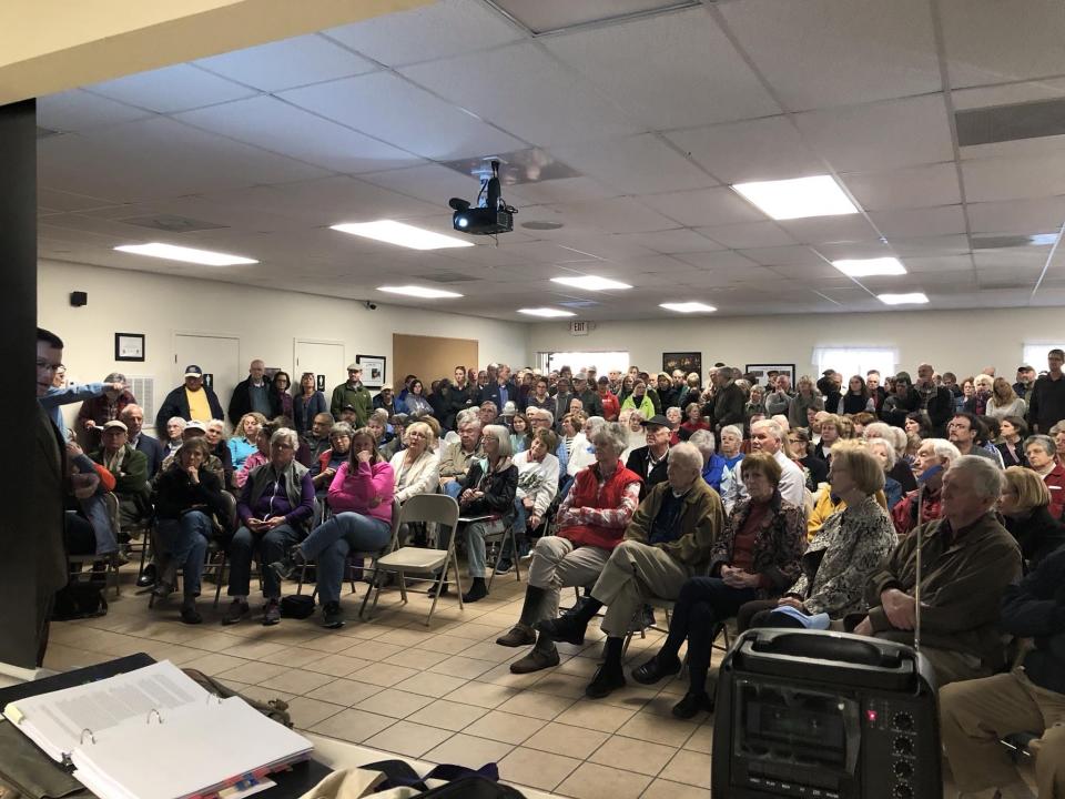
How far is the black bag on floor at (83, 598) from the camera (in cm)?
535.9
